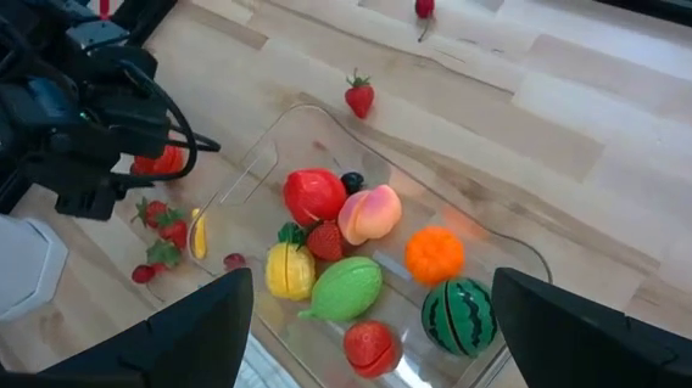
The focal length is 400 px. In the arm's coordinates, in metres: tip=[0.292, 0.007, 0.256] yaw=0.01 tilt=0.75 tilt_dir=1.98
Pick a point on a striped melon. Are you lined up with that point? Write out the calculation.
Striped melon: pixel (458, 311)
Where the gripper would land if lowered vertically: (455, 325)
Error right in the image ≈ 0.003 m
Error up in the image ≈ 0.010 m
Image right, in the arm's axes = (cos(yaw), sin(yaw)) = (cos(0.01), sin(0.01)) = (1.000, 0.010)
Image up, in the arm's axes = (-sin(yaw), cos(yaw)) = (-0.010, 1.000)
Move = error right · image right + error up · image up = 0.003 · (1.000, 0.010) + 0.010 · (-0.010, 1.000) = (0.003, 0.010) m
Target = tip + move = (0.292, 0.007) + (0.003, 0.010) = (0.295, 0.017) m
Length of the move = √(0.003² + 0.010²) = 0.010 m
Lined up (within 0.02 m)? 0.010 < 0.02, so yes
